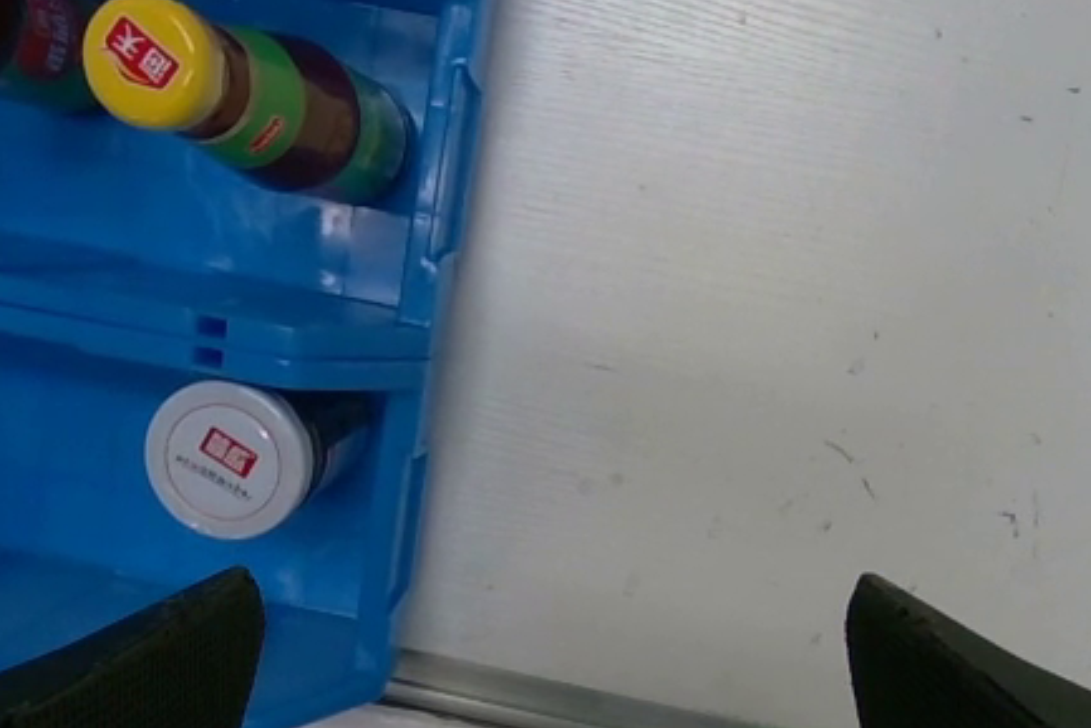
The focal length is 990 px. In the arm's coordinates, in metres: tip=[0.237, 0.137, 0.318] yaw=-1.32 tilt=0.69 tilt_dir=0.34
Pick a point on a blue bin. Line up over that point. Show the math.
Blue bin: pixel (13, 273)
Spot straight below the gripper: (629, 383)
Offset right in the picture: about -0.219 m
Offset up in the picture: about 0.048 m
Picture right, in the arm's axes = (cos(yaw), sin(yaw)) = (cos(-1.32), sin(-1.32)) = (0.248, -0.969)
Picture up, in the arm's axes = (-sin(yaw), cos(yaw)) = (0.969, 0.248)
Move = offset right * picture right + offset up * picture up = -0.219 * (0.248, -0.969) + 0.048 * (0.969, 0.248) = (-0.008, 0.224) m
Goal = tip + move = (0.237, 0.137) + (-0.008, 0.224) = (0.229, 0.361) m
Distance to move = sqrt((-0.008)^2 + 0.224^2) = 0.224 m
Lined up before moving (within 0.02 m)? 0.224 >= 0.02, so no
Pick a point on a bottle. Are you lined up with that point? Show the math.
Bottle: pixel (275, 104)
Spot straight below the gripper: (629, 383)
Offset right in the picture: about -0.102 m
Offset up in the picture: about 0.098 m
Picture right, in the arm's axes = (cos(yaw), sin(yaw)) = (cos(-1.32), sin(-1.32)) = (0.248, -0.969)
Picture up, in the arm's axes = (-sin(yaw), cos(yaw)) = (0.969, 0.248)
Move = offset right * picture right + offset up * picture up = -0.102 * (0.248, -0.969) + 0.098 * (0.969, 0.248) = (0.070, 0.123) m
Goal = tip + move = (0.237, 0.137) + (0.070, 0.123) = (0.307, 0.260) m
Distance to move = sqrt(0.070^2 + 0.123^2) = 0.142 m
Lined up (within 0.02 m)? 0.142 >= 0.02, so no
